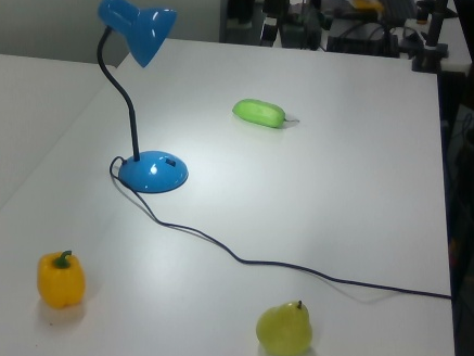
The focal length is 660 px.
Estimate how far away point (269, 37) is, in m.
0.989
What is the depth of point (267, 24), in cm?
98.0
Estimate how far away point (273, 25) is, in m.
0.977
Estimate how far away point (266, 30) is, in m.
0.985
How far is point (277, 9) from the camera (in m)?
0.947
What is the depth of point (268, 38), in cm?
99.2
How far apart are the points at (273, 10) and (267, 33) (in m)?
0.043
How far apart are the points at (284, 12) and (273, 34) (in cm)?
9.3
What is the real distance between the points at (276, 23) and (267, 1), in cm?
4.5
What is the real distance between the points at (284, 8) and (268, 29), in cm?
10.0
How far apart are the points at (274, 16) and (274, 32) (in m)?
0.029
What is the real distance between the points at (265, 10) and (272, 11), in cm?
1.1
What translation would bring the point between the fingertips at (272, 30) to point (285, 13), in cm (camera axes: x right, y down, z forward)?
2.5, -3.4, 2.2
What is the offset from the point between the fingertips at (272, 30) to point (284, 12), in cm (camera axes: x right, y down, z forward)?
2.4, -3.6, 2.2
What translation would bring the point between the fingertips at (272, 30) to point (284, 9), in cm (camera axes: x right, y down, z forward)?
2.3, -4.0, 1.9
